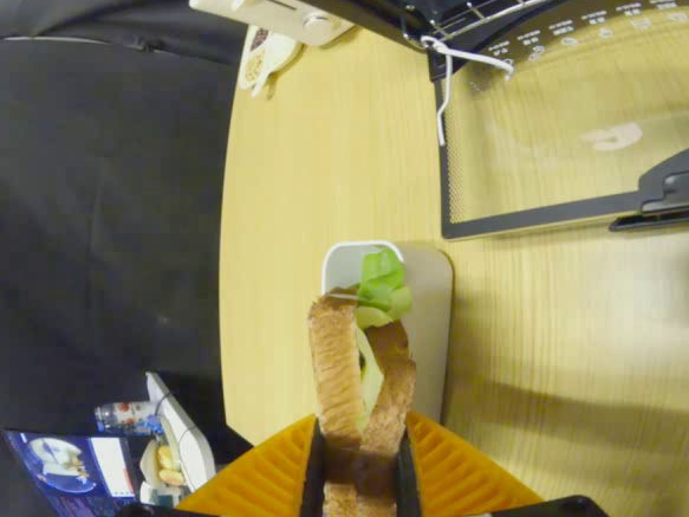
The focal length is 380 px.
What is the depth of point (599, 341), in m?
0.152
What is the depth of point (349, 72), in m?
0.319
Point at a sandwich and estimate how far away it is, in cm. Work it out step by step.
Location: (378, 407)
Edge pixels: (317, 391), (414, 384)
Apparent span = √((414 − 317)² + (391 − 384)²) = 97 px
True span ≈ 3.3 cm
Depth = focal length × true span ÷ apparent span = 380 × 3.3 ÷ 97 = 12.9 cm
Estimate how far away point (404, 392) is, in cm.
12.3
